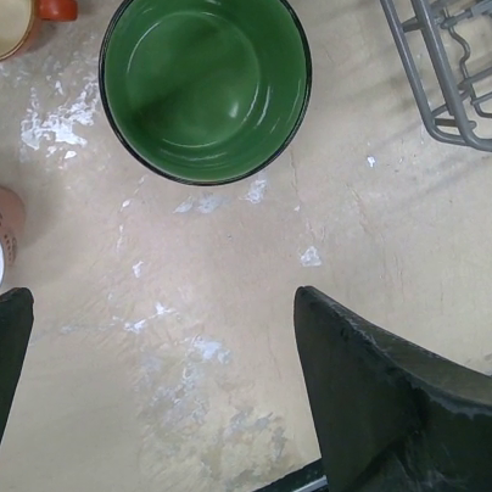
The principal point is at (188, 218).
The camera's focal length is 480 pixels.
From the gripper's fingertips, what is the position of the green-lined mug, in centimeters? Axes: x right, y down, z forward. (1.9, -12.8, 17.0)
